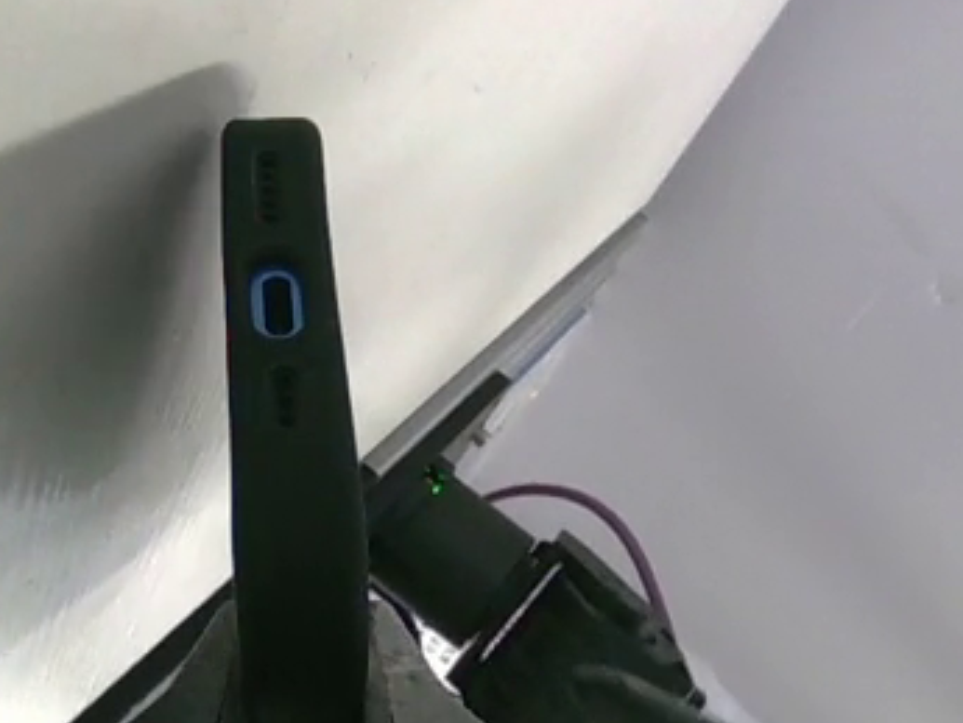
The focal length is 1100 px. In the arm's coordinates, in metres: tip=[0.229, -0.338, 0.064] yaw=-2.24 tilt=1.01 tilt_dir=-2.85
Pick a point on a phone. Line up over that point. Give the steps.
Phone: at (294, 448)
Going straight down, the gripper lands at: (60, 426)
Gap right in the image ≈ 0.010 m
Gap up in the image ≈ 0.046 m
Image right, in the arm's axes = (cos(yaw), sin(yaw)) = (cos(-2.24), sin(-2.24)) = (-0.620, -0.784)
Image up, in the arm's axes = (-sin(yaw), cos(yaw)) = (0.784, -0.620)
Move = gap right × image right + gap up × image up = 0.010 × (-0.620, -0.784) + 0.046 × (0.784, -0.620) = (0.030, -0.036) m
Goal = tip + move = (0.229, -0.338) + (0.030, -0.036) = (0.259, -0.374) m
Distance to move = √(0.030² + (-0.036)²) = 0.047 m
Lined up before moving (within 0.02 m)? 0.047 ≥ 0.02, so no
